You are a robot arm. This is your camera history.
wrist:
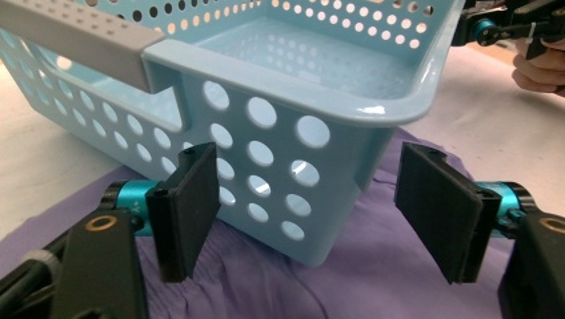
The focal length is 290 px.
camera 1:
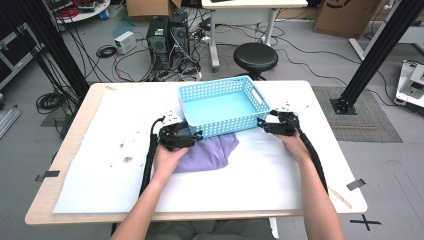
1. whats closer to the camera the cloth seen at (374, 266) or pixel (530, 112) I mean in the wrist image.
the cloth seen at (374, 266)
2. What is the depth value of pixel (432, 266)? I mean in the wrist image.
15.7 cm
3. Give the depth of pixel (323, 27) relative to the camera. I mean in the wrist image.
34.2 cm
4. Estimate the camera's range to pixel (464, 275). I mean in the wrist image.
7.7 cm
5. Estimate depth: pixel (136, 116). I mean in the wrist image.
11.8 cm
